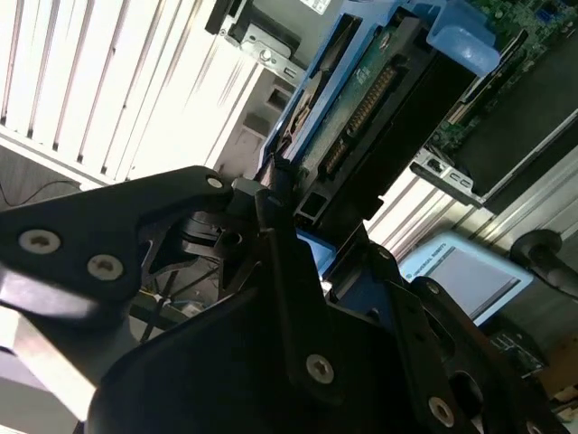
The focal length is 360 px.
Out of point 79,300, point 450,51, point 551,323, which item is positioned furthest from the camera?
point 551,323

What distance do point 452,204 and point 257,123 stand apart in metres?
0.345

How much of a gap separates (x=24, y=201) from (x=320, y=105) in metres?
1.822

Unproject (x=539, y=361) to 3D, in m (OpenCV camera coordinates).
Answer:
(1.343, 0.776, 1.884)

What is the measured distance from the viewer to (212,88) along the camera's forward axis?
50.9 centimetres

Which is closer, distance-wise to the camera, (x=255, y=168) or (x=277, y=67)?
(x=277, y=67)

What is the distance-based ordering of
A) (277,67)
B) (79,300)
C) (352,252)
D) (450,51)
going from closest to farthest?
1. (79,300)
2. (450,51)
3. (352,252)
4. (277,67)

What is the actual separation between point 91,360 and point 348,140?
9.2 centimetres

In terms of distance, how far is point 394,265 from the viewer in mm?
124

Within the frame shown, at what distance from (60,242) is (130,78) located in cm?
51.5

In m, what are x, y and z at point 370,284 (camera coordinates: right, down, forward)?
(0.026, 0.021, 0.111)

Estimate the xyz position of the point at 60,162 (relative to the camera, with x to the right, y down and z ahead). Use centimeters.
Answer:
(-37.4, -8.7, 58.4)

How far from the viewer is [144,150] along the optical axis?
22.37 inches

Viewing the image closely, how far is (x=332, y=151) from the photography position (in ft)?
0.396

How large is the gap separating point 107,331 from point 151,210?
1.20 inches

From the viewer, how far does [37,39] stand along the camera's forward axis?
0.483 m

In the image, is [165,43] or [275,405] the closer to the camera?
[275,405]

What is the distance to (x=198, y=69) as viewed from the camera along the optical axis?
496 millimetres

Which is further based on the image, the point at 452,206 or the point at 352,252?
the point at 452,206

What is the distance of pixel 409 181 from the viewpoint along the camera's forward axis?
57.4cm

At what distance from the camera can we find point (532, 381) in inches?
77.34

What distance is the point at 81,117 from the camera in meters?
0.541

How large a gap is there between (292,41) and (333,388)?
323 millimetres
